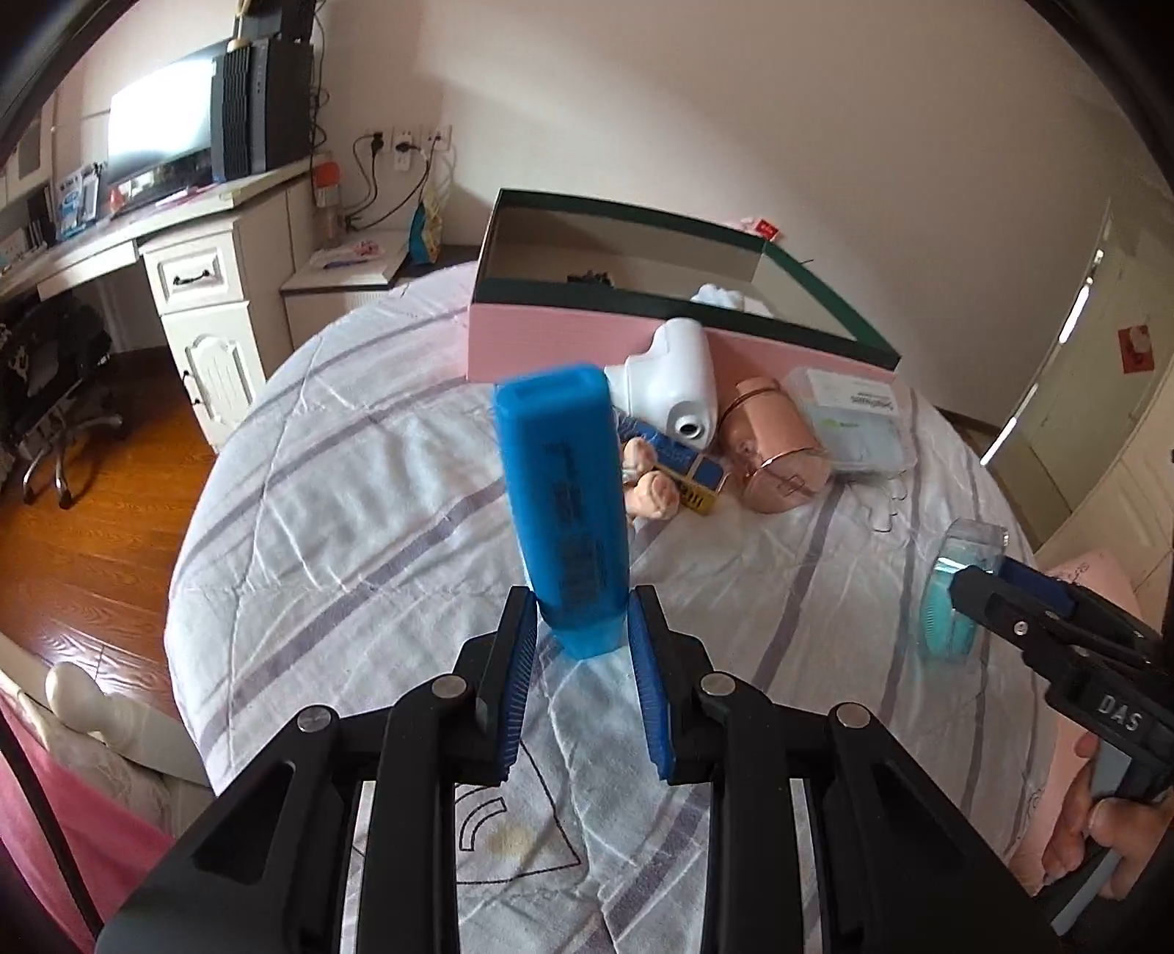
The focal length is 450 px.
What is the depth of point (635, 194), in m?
1.156
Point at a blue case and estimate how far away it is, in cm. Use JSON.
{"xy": [556, 419], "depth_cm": 8.3}
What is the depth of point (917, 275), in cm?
135.4
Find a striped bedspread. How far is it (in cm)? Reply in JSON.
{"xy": [348, 548], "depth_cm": 14.9}
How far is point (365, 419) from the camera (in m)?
0.195
